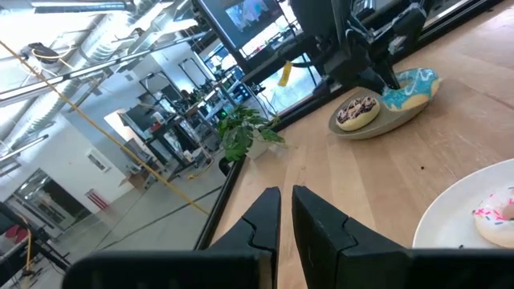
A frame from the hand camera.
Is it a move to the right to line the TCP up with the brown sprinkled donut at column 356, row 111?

yes

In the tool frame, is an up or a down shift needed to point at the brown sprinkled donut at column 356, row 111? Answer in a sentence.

To aim directly at the brown sprinkled donut at column 356, row 111, the end effector must shift, in its own frame, down.

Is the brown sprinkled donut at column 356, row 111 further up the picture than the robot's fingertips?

Yes.

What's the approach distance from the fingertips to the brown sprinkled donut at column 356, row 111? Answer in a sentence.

Along where the gripper points, the separation between its tips and the brown sprinkled donut at column 356, row 111 is 360 mm.

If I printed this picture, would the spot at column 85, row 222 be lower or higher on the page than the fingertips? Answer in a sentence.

The spot at column 85, row 222 is lower in the picture.

